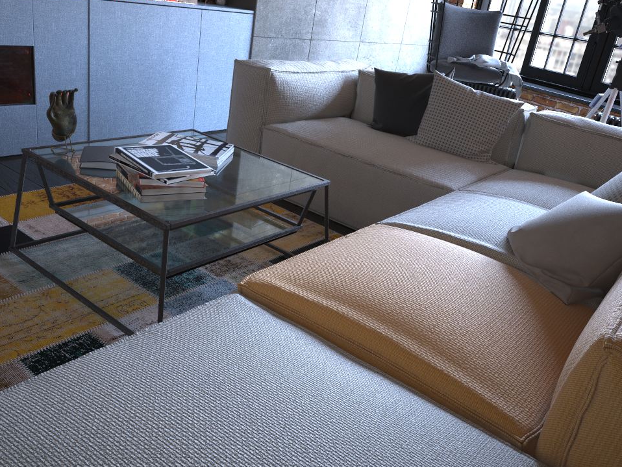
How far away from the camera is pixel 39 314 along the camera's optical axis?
178 centimetres

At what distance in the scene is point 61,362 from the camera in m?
1.59

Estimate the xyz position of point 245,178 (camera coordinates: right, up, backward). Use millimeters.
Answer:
(-229, 192, -2023)

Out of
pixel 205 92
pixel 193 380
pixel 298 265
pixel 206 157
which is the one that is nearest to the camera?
pixel 193 380

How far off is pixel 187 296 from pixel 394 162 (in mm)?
1192

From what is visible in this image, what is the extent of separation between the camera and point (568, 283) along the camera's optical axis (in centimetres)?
160

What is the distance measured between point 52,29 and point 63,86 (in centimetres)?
30

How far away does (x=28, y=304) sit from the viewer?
5.96 ft

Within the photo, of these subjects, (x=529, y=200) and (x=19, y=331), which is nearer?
(x=19, y=331)

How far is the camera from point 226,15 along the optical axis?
3833mm

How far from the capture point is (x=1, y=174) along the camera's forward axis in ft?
9.18

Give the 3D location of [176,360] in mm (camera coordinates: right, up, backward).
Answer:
(-253, -238, -1082)

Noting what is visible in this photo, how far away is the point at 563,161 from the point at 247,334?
215cm

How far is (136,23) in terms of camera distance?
3.33 metres

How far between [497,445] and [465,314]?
37 cm

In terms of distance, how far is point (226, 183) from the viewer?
1.95 metres

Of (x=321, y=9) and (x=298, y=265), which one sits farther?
(x=321, y=9)

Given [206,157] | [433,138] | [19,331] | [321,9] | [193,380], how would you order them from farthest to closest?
[321,9]
[433,138]
[206,157]
[19,331]
[193,380]

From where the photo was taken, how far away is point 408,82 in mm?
3083

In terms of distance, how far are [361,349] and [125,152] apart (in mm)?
996

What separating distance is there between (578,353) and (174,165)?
121cm

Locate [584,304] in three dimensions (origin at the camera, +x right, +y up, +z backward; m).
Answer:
(0.75, -0.20, -1.58)

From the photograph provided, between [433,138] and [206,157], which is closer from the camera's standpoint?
[206,157]
